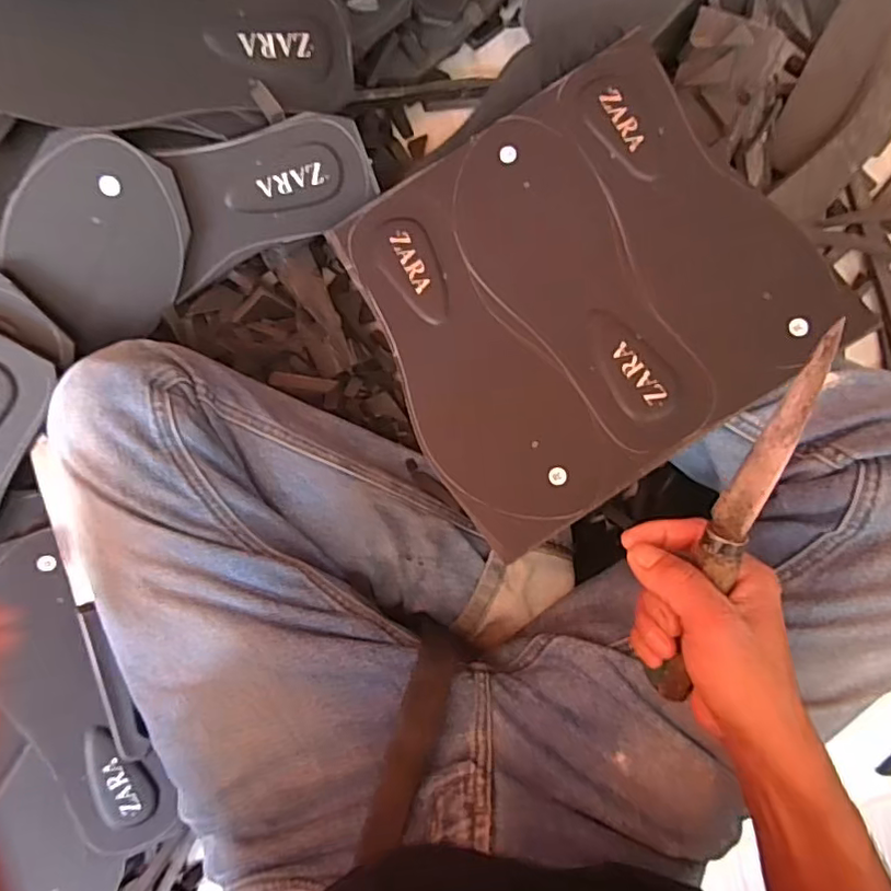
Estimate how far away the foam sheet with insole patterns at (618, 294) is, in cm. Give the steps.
Edges: (433, 471), (802, 230)
Physical size across the line of sight ≈ 28.8 cm
Size in pixels = √((802 − 433)² + (471 − 230)²) = 441 px
Focal length ≈ 610 px
Distance from the camera = focal length × physical size / size in pixels = 610 × 28.8 / 441 = 39.8 cm
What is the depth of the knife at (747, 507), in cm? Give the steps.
Edges: (831, 327), (669, 699)
Physical size across the line of sight ≈ 20.2 cm
Size in pixels = √((831 − 669)² + (699 − 327)²) = 406 px
Distance from the camera = focal length × physical size / size in pixels = 610 × 20.2 / 406 = 30.3 cm
